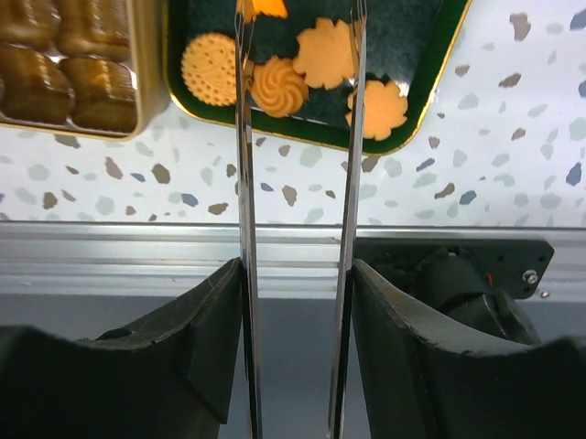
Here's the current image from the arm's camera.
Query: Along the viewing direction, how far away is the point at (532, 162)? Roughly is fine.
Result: Around 30 cm.
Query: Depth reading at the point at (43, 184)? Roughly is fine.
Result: Around 31 cm.
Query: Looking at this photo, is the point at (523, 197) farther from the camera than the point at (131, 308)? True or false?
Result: False.
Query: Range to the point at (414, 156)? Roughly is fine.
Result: Around 30 cm.
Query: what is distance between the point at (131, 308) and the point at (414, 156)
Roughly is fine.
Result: Around 33 cm.
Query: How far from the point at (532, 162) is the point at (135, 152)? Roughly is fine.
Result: Around 33 cm.
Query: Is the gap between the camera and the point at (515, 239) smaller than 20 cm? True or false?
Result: False.
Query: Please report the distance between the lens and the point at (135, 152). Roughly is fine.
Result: Around 30 cm.
